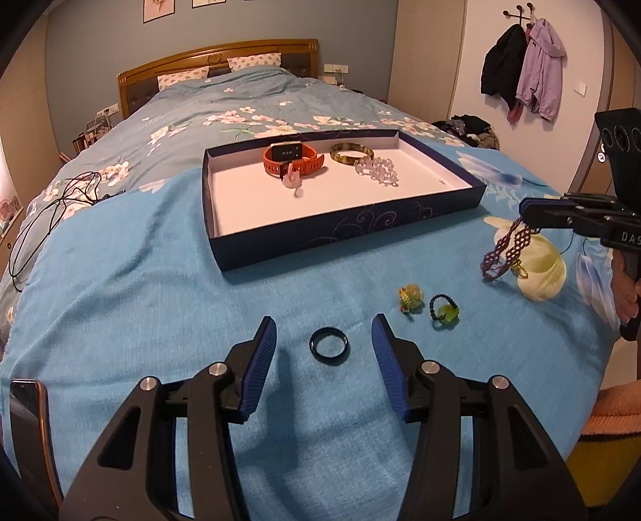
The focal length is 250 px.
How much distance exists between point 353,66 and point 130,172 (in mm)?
2336

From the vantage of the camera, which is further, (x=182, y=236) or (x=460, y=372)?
(x=182, y=236)

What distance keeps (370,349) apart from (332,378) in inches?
1.15

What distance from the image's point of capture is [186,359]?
0.396 feet

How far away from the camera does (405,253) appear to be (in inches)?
7.68

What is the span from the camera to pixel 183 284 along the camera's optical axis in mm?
158

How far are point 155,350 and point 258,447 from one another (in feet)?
0.283

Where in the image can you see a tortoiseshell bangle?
(351, 153)

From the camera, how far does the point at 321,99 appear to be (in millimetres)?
1082

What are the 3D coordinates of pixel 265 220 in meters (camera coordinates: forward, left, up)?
(0.214, 0.052, 0.033)

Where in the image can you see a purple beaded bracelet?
(505, 249)

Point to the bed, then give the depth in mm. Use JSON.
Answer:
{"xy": [119, 280], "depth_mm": 149}

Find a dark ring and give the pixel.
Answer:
(329, 345)

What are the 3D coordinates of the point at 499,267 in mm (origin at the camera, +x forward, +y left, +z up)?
(183, -160, -8)

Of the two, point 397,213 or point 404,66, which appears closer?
point 397,213

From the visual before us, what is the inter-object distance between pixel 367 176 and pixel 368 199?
0.053 m

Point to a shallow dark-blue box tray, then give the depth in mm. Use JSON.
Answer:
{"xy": [344, 232], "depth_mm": 195}

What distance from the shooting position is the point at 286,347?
134 millimetres

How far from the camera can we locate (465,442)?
92 millimetres

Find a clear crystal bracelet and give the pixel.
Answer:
(379,170)

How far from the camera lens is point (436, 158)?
30.3 cm

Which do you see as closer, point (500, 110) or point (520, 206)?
point (520, 206)

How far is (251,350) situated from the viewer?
8.8 cm
